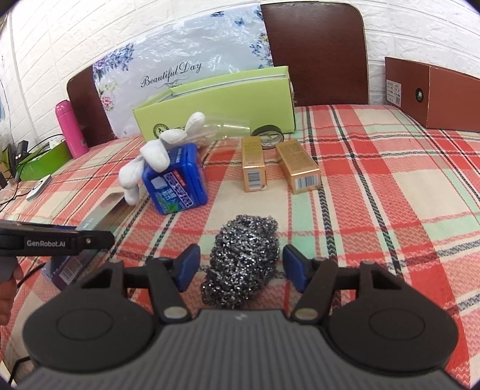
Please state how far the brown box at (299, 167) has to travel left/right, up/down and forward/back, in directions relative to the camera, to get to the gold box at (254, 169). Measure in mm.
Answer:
46 mm left, 3 mm down, 5 mm forward
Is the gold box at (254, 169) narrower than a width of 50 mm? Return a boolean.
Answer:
true
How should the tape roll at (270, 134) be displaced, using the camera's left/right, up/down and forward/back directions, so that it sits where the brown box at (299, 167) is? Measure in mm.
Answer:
17 mm right, 56 mm down, 83 mm back
